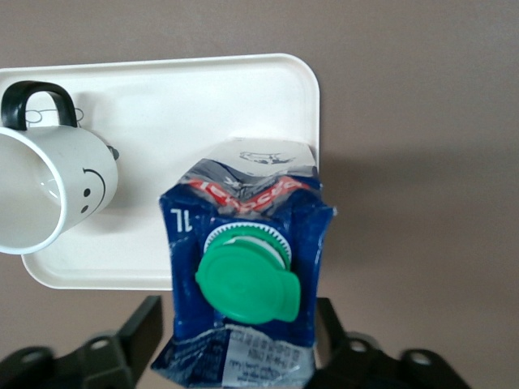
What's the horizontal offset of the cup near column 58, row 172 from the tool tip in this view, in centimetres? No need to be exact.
14 centimetres to the left
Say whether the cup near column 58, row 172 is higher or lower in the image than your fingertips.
higher
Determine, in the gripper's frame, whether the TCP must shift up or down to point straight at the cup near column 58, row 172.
up
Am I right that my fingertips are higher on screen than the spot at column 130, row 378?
yes
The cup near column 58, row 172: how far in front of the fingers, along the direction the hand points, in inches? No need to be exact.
~3 inches
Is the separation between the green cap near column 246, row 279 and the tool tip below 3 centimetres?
no
